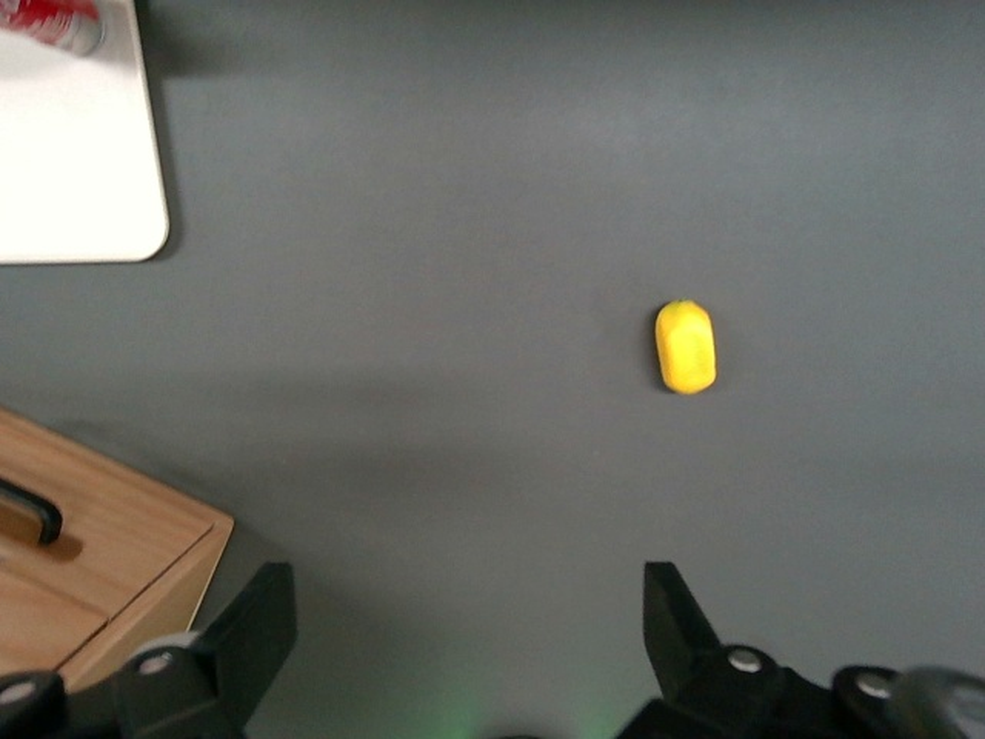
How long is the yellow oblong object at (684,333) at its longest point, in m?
about 0.080 meters
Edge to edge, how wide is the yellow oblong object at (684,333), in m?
about 0.046 meters
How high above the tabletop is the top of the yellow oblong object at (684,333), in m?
about 0.044 meters
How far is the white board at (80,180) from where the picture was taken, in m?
about 0.520 meters
